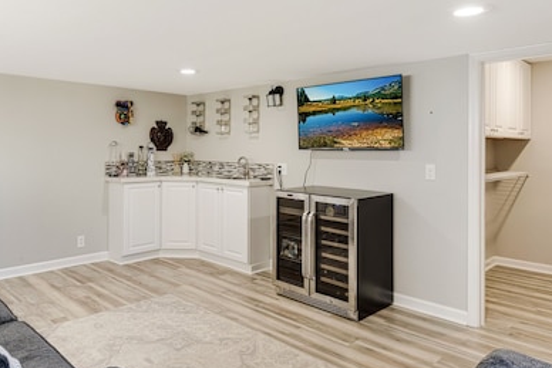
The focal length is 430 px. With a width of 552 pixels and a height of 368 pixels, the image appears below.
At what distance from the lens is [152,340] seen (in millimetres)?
2986

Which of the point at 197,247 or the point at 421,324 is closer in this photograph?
the point at 421,324

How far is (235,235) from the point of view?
468 cm

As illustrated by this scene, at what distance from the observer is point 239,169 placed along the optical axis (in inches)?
204

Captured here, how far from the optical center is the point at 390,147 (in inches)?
149

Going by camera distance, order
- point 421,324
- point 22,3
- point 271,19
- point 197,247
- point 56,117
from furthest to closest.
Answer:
point 197,247, point 56,117, point 421,324, point 271,19, point 22,3

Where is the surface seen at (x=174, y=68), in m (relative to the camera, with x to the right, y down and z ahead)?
(-0.94, -1.06, 3.77)

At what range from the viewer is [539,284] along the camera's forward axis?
4.67 m

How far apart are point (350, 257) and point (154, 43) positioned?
2216 millimetres

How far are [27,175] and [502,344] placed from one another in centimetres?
433

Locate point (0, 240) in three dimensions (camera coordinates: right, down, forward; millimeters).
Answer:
(-2748, 570, 4013)

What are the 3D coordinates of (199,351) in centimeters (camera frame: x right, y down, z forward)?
(-51, 109, 287)

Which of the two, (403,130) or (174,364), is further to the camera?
(403,130)

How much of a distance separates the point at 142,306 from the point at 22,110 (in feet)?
7.70

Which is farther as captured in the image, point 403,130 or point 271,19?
point 403,130

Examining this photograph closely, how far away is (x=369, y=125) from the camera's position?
3.86 m

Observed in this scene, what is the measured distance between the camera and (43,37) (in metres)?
2.60

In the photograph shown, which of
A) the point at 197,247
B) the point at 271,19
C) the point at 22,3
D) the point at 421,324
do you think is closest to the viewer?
the point at 22,3

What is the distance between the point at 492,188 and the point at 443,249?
1.83m

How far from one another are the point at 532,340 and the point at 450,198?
109cm

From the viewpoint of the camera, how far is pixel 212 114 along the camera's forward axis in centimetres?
542

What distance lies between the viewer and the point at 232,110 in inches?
204

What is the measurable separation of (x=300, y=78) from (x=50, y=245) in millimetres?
3195
